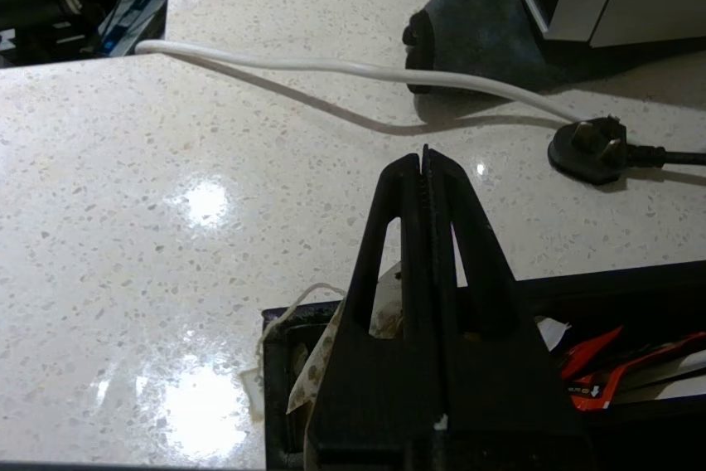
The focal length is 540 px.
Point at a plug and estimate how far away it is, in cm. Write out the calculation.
Location: (587, 146)
Edge pixels: (583, 121), (595, 184)
Span in the image = sqrt((595 - 583)^2 + (184 - 121)^2) = 64 px
Physical span ≈ 3.6 cm
Distance from the camera = focal length * physical span / span in the image = 540 * 3.6 / 64 = 30.4 cm
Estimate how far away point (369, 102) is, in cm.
31.5
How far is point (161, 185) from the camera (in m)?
0.283
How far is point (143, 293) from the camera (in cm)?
24.9
